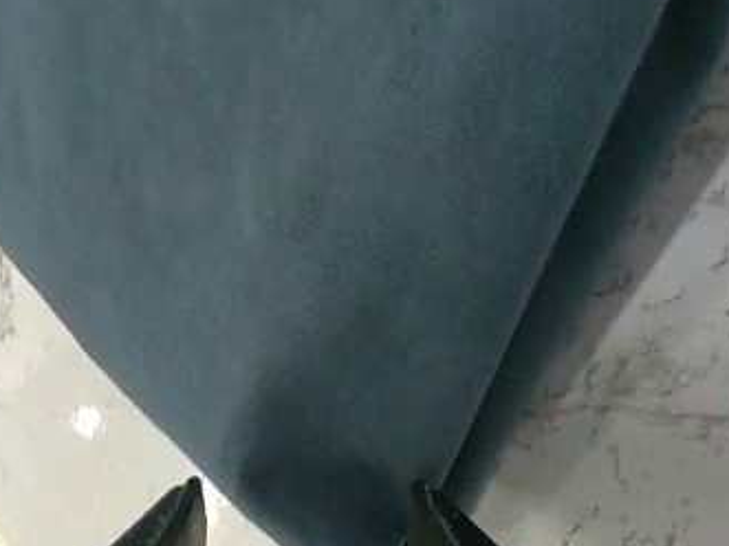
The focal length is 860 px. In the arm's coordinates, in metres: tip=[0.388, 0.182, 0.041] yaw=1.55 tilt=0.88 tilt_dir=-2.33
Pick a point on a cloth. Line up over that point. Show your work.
Cloth: pixel (311, 128)
Going straight down, the gripper lands at: (341, 490)
Offset right in the image ≈ -0.001 m
Offset up in the image ≈ 0.063 m
Image right, in the arm's axes = (cos(yaw), sin(yaw)) = (cos(1.55), sin(1.55)) = (0.021, 1.000)
Image up, in the arm's axes = (-sin(yaw), cos(yaw)) = (-1.000, 0.021)
Move = offset right × image right + offset up × image up = -0.001 × (0.021, 1.000) + 0.063 × (-1.000, 0.021) = (-0.063, 0.000) m
Target = tip + move = (0.388, 0.182) + (-0.063, 0.000) = (0.325, 0.182) m
Length of the move = √((-0.063)² + 0.000²) = 0.063 m
Lined up to begin with (within 0.02 m)? 0.063 ≥ 0.02, so no
